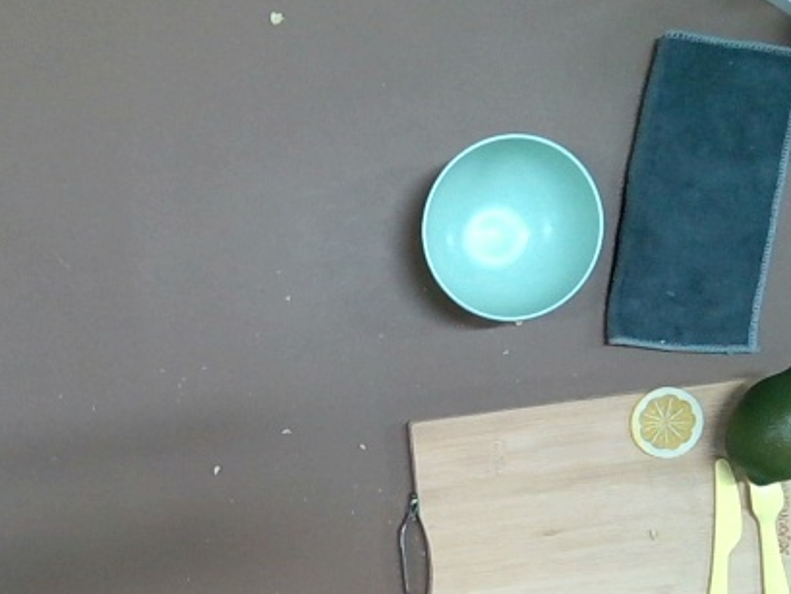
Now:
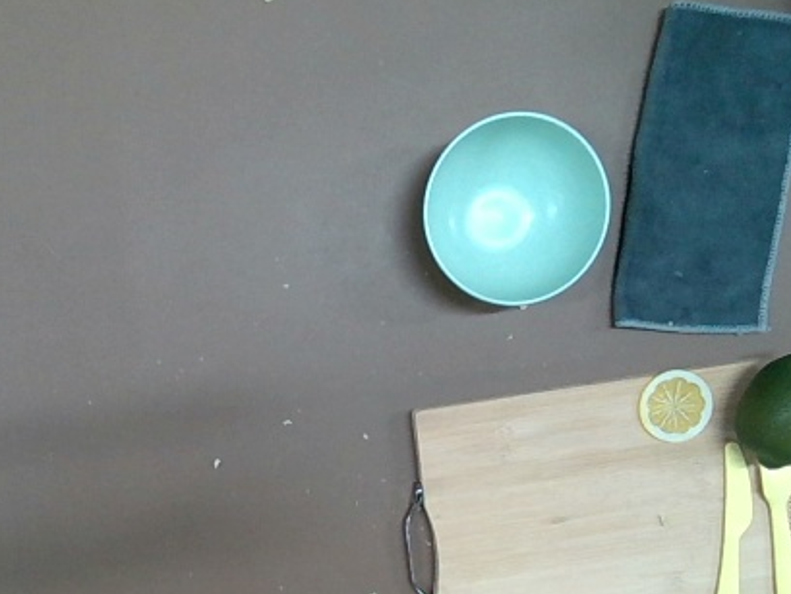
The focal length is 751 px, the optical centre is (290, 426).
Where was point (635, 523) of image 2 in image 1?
[626, 537]
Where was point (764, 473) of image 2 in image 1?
[754, 489]
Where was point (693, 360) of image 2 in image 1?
[685, 378]
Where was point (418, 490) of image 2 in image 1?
[413, 500]
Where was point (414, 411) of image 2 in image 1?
[411, 422]
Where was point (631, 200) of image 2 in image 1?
[624, 221]
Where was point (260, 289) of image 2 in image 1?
[262, 301]
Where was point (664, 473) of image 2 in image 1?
[655, 488]
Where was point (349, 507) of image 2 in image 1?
[345, 516]
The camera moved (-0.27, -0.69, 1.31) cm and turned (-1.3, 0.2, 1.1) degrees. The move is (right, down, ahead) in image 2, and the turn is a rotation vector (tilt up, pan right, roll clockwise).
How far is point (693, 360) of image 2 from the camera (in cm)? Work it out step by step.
Match in image 1: (685, 378)
Lens distortion: small
Corrected for the turn = (685, 378) rotated by (1.3, -0.2, -1.1) degrees = (681, 353)
Parallax in x = 681 - 693 = -12 px
Pixels from centre = 681 - 290 = 391 px
Depth = (focal length · move right - pixels from centre · move ahead) / parallax = (751 · (-0.27) - 391 · 1.31) / (-12) = (-202.77 - 512.21) / (-12) = -714.98 / (-12) = 59.6 cm
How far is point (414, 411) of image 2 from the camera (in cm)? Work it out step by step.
Match in image 1: (411, 422)
Lens distortion: small
Corrected for the turn = (411, 422) rotated by (1.3, -0.2, -1.1) degrees = (408, 403)
Parallax in y = 403 - 411 = -8 px, too small to triangulate
Depth ≈ 59.1 cm
